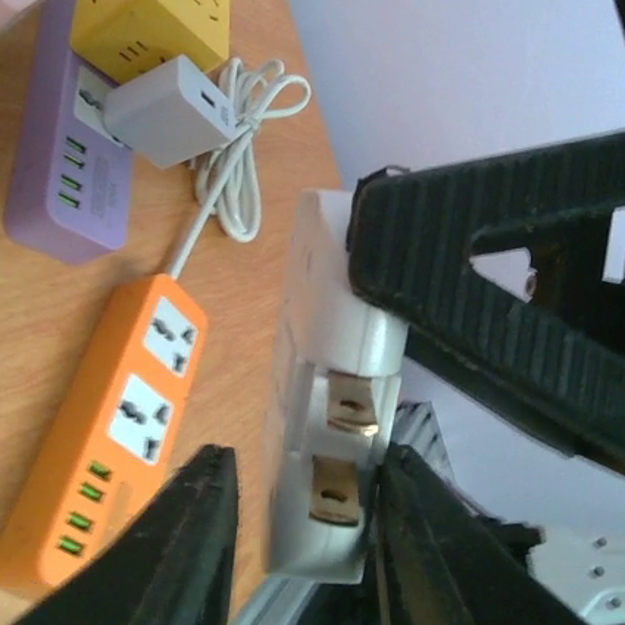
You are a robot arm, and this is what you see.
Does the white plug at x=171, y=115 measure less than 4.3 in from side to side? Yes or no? Yes
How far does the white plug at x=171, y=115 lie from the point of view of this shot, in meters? About 0.296 m
